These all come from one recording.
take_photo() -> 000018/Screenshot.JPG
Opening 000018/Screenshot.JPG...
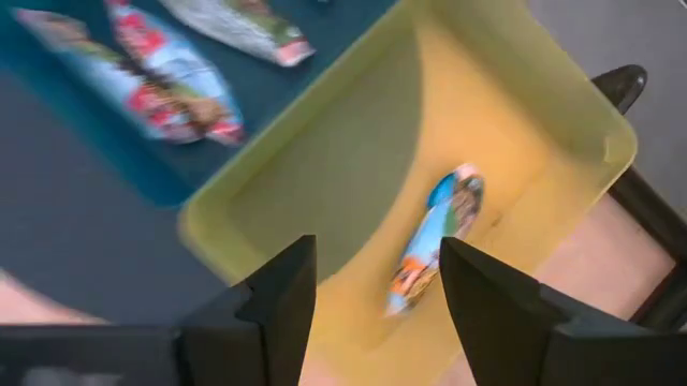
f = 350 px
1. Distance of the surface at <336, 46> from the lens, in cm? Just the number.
28.9
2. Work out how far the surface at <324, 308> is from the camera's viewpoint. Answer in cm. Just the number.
28.2
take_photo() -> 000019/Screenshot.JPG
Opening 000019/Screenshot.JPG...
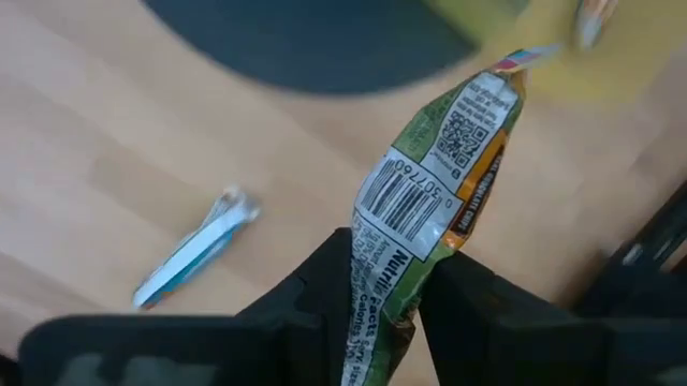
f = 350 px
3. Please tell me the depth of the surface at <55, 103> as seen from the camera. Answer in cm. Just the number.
28.5
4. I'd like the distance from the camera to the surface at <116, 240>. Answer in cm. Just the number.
30.7
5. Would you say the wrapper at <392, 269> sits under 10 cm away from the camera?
yes
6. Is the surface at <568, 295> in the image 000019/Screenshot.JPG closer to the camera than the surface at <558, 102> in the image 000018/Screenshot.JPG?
no
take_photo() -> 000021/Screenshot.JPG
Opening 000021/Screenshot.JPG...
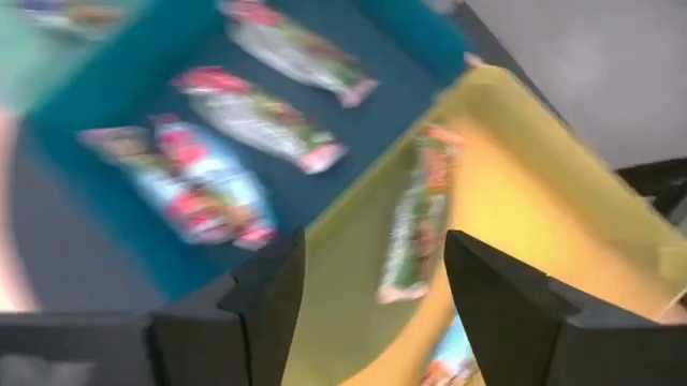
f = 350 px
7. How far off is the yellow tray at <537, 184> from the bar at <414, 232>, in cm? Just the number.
10.5
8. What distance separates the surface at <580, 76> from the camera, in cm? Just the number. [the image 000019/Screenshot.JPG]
28.9
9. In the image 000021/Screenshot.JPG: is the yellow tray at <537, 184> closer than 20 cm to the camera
no
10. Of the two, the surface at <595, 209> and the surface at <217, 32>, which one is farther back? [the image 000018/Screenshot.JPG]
surface at <595, 209>
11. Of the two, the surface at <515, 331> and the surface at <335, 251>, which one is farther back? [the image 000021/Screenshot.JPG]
surface at <335, 251>
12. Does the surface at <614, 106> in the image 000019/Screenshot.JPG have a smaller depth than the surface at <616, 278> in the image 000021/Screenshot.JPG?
no
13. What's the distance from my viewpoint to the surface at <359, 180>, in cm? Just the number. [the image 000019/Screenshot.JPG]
30.6
